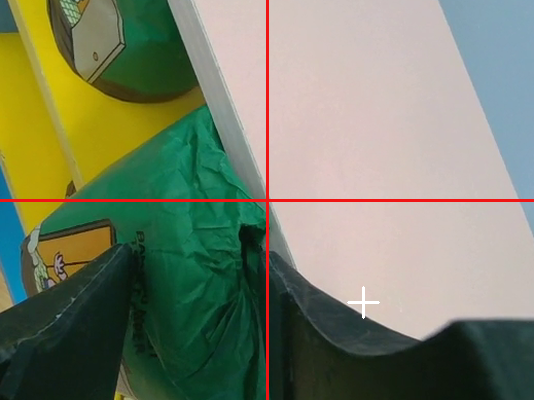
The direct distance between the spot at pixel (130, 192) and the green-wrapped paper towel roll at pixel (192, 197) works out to 1.0 inches.
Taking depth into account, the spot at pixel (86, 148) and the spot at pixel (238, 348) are 6.2 inches apart.
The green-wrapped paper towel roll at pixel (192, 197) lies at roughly 5.5 inches from the camera.
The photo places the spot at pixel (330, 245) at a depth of 6.3 inches.
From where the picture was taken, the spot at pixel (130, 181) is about 5.9 inches away.
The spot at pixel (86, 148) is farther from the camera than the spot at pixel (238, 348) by 4.0 inches.
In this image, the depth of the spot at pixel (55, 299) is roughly 3.6 inches.
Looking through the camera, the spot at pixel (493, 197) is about 10.3 inches away.
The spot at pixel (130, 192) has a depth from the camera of 5.8 inches.
